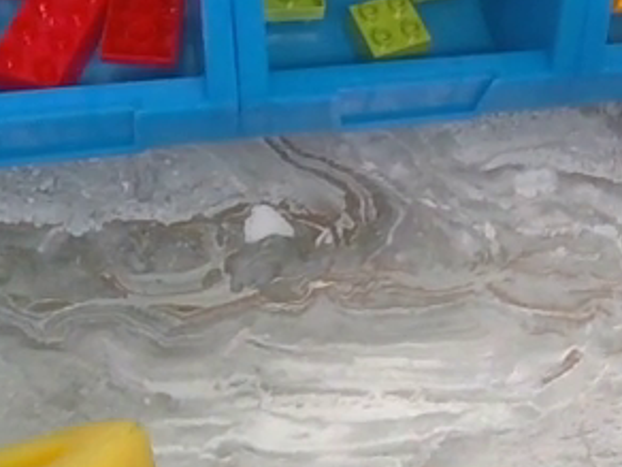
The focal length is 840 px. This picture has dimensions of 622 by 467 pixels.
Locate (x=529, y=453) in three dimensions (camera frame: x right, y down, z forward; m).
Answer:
(0.093, 0.094, 0.355)

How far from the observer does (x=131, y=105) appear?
0.344 meters

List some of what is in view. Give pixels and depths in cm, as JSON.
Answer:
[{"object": "blue tray", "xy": [82, 120], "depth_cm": 34.5}]

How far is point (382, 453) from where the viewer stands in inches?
13.89

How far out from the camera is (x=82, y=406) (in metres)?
0.354

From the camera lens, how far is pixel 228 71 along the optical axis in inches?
13.41

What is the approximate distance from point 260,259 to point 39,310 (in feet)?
0.299

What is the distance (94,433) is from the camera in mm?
92

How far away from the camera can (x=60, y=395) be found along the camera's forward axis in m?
0.356

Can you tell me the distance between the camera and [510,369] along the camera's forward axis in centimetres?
36.9

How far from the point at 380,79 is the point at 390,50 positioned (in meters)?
0.050

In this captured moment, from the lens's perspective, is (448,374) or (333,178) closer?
(448,374)

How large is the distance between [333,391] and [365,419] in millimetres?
18

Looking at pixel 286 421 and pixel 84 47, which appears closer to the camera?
pixel 286 421

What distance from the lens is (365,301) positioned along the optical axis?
0.377 meters

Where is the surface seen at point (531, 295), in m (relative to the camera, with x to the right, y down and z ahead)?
(0.102, 0.029, 0.383)

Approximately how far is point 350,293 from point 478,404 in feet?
0.242

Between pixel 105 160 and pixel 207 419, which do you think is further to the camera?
pixel 105 160
